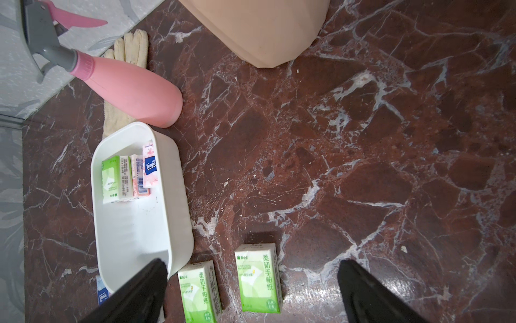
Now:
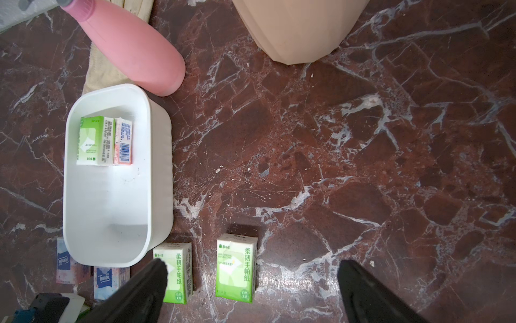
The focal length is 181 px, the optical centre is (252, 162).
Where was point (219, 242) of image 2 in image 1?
[237, 254]
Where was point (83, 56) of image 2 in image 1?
[99, 110]
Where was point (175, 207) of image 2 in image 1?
[193, 228]
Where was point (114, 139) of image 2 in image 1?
[131, 174]
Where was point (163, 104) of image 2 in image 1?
[168, 133]
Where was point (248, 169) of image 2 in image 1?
[254, 176]
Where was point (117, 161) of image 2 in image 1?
[136, 194]
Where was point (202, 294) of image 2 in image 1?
[231, 311]
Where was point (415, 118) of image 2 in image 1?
[414, 83]
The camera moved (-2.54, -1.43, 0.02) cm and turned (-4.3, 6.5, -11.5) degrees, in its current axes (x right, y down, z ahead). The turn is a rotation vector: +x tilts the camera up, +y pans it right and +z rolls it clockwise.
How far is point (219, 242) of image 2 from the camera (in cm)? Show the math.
In image 1: (237, 254)
Lens distortion: small, but non-square pixels can throw off triangulation
Depth ≈ 25.6 cm
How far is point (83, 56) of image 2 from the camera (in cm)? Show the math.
In image 1: (99, 110)
Lens distortion: small, but non-square pixels can throw off triangulation
Depth ≈ 39.0 cm
